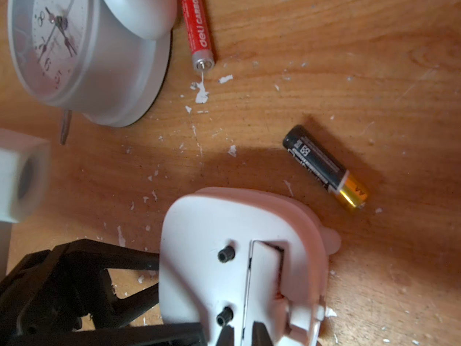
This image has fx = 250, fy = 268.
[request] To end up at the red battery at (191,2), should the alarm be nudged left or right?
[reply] right
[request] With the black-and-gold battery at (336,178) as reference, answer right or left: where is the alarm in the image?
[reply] left
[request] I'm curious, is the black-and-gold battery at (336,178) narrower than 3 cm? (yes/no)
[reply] Yes.
